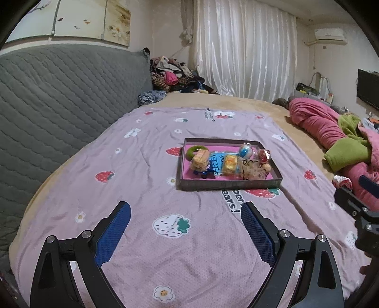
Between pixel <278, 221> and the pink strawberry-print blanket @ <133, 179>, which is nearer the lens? pixel <278, 221>
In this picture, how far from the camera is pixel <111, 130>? 655 millimetres
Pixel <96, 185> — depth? 362 millimetres
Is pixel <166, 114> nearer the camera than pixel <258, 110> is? yes
